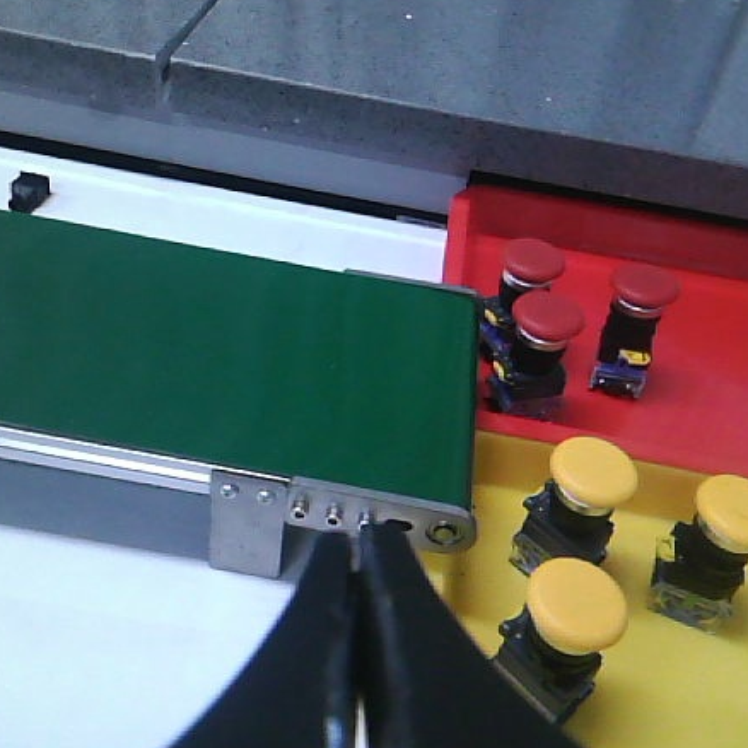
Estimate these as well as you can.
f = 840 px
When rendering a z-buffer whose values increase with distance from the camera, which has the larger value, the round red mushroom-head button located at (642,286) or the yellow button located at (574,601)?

the round red mushroom-head button

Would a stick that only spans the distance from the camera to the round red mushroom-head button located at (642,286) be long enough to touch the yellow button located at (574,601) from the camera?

yes

